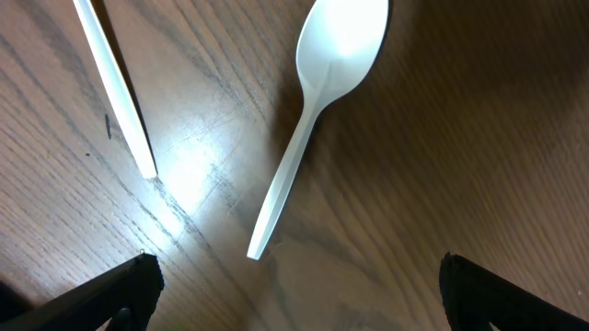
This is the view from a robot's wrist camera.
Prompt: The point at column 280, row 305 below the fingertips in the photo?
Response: yes

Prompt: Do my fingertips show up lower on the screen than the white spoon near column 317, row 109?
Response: yes

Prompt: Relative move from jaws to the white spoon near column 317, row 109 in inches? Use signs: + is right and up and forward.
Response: (0.4, 1.1, 3.4)

